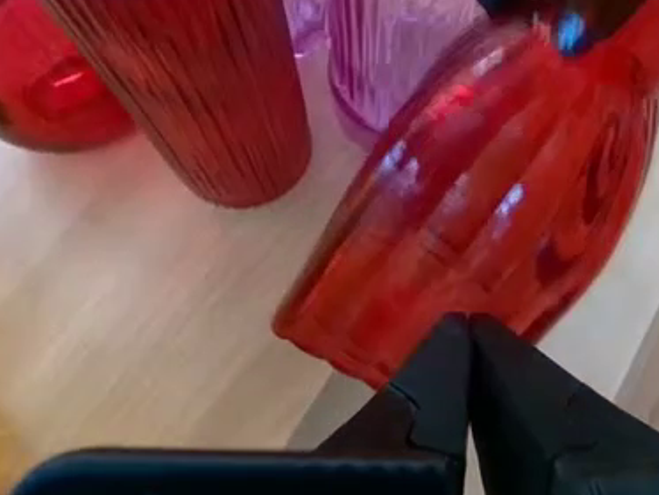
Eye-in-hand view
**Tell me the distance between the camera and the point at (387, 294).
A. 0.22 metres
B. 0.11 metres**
B

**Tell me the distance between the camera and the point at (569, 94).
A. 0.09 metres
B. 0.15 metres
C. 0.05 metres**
A

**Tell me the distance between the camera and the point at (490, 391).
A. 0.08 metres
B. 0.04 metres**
A

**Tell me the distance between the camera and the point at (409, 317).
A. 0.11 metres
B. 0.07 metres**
A

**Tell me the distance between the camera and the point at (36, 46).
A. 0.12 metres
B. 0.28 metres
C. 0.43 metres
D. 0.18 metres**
D

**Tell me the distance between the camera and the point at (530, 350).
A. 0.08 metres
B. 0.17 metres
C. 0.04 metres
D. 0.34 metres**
A

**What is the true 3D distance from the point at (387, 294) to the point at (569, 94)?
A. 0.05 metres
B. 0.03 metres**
A

